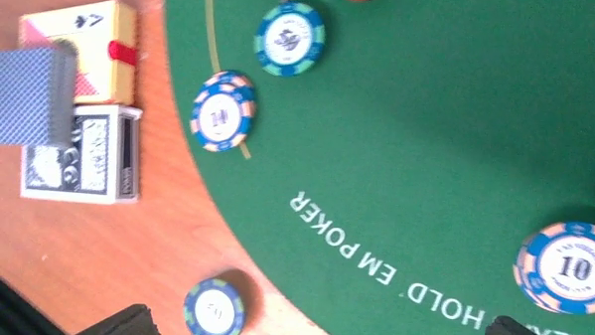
Query: If we cropped this photo down to only its right half, would the blue diamond-backed card located at [36, 76] still be in it?
1. no
2. yes
Result: 1
Query: With a gradient filter shading the lower part of the frame, which of the blue diamond-backed card located at [36, 76] or the blue disc located at [213, 307] receives heavier shading?
1. the blue diamond-backed card
2. the blue disc
Result: 2
Query: If the gripper drifted off the blue disc located at [213, 307] and ended up over the blue diamond-backed card located at [36, 76], which way did it drift, left or right?
1. left
2. right
Result: 1
